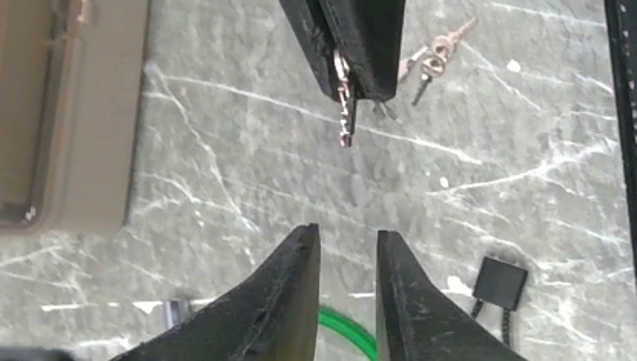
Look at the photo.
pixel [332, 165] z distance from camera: 22.2 inches
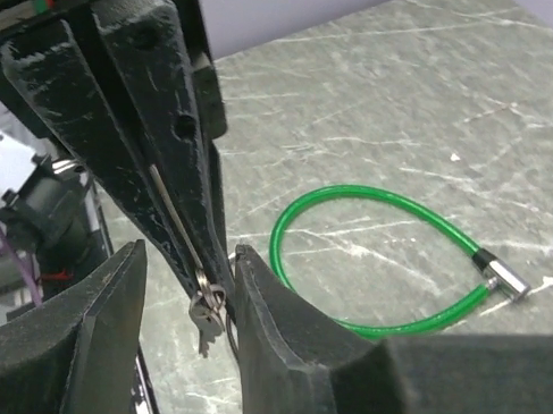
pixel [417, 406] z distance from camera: 1.3 inches
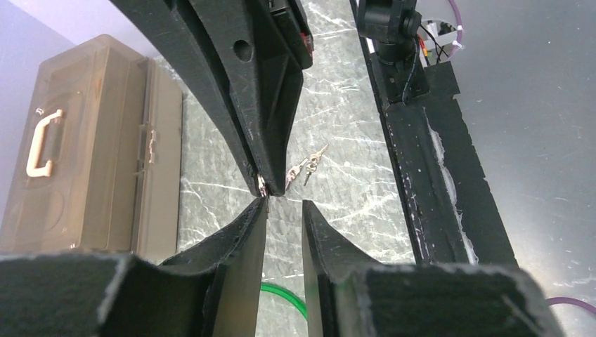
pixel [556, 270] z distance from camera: 15.3 inches
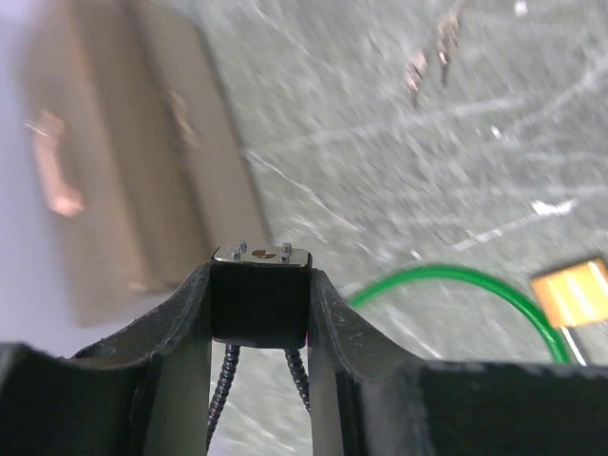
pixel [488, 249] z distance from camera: 15.7 inches
